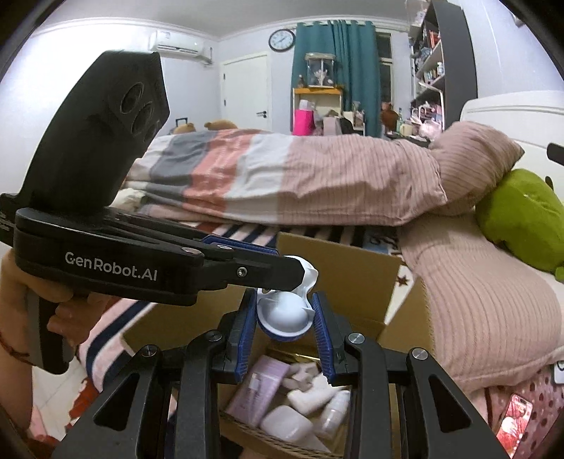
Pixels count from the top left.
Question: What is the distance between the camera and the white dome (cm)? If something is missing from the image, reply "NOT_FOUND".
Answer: 10.6 cm

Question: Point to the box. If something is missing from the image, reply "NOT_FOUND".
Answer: (353, 268)

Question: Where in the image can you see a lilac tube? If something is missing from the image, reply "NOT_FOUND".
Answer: (261, 385)

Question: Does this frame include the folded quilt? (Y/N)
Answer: Y

